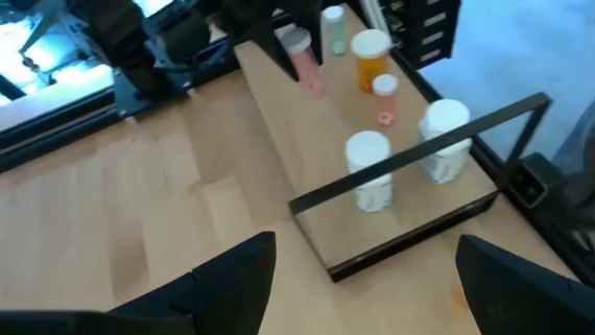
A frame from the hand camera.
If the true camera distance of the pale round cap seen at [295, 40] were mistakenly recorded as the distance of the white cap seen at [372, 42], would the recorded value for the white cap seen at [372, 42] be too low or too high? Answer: too low
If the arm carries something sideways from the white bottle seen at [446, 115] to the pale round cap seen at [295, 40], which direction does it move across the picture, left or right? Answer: left
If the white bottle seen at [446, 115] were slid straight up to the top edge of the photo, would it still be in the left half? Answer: no
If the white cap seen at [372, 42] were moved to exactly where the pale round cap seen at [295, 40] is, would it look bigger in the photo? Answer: yes
